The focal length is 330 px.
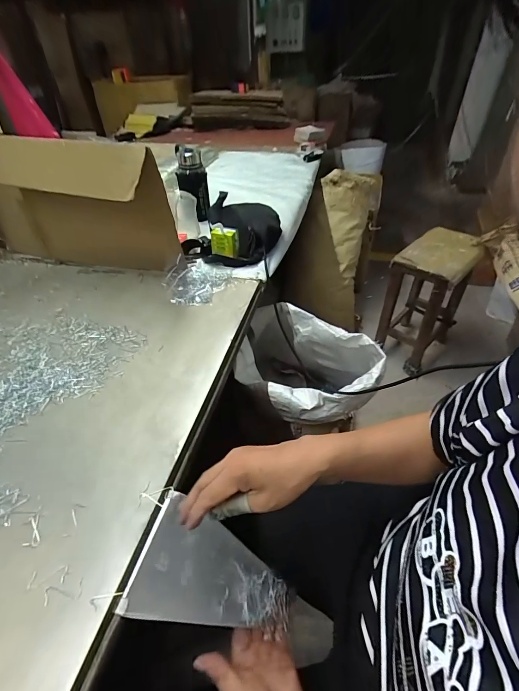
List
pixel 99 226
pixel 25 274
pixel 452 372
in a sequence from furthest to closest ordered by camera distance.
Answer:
pixel 452 372 → pixel 25 274 → pixel 99 226

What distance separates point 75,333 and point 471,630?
0.646 m

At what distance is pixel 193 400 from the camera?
1.591 ft

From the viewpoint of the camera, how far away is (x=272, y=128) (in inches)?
93.22

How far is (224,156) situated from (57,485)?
163.3 cm

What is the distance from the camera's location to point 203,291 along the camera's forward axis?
678mm

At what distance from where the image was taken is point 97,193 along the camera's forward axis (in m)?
0.581

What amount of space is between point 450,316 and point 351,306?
47.0cm

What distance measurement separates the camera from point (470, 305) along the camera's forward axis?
6.721 ft

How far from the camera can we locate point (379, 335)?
1.527 meters

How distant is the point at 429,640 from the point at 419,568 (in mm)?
46

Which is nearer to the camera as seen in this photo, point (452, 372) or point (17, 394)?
point (17, 394)

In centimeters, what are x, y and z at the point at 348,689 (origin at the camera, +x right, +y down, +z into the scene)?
(9.7, 37.2, 35.8)

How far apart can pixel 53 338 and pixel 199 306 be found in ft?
0.876

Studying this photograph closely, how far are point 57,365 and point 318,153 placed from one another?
163.9 cm

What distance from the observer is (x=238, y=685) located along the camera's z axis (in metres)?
0.331

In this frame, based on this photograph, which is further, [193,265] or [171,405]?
[193,265]

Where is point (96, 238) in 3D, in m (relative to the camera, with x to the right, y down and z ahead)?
(-0.354, -0.233, 0.718)

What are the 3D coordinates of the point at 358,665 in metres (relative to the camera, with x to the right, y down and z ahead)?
(0.101, 0.328, 0.339)

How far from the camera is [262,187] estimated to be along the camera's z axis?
1.234 m

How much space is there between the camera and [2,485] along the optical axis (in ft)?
1.302

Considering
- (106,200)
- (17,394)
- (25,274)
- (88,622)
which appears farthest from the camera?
(25,274)
